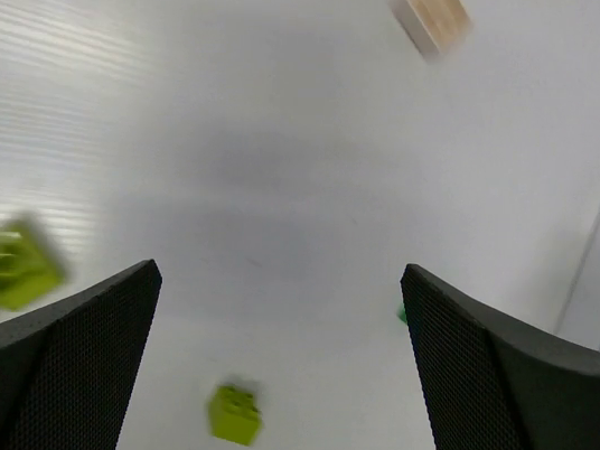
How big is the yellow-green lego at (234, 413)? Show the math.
True size ≈ 4.1 cm
Edge pixels: (208, 406), (261, 422)
Size in the image = √((261 − 208)² + (422 − 406)²) = 55 px
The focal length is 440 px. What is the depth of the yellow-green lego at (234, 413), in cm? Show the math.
Depth = focal length × true size ÷ size in the image = 440 × 4.1 ÷ 55 = 32.8 cm
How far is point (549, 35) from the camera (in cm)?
34.0
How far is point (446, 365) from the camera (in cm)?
10.6
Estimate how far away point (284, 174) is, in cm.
30.1
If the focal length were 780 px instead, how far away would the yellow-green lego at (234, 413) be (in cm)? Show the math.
Depth = focal length × true size ÷ size in the image = 780 × 4.1 ÷ 55 = 58.1 cm
